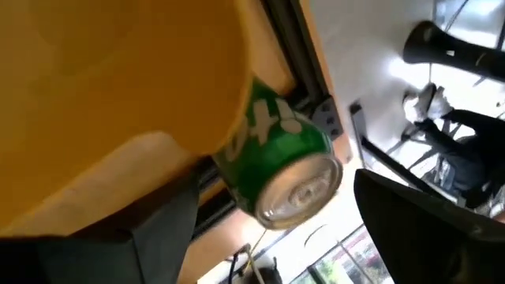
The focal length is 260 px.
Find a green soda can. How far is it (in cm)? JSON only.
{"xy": [279, 166], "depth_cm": 12.2}
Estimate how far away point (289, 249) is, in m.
2.446
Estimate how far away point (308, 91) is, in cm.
25.0
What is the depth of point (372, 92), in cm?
170.6
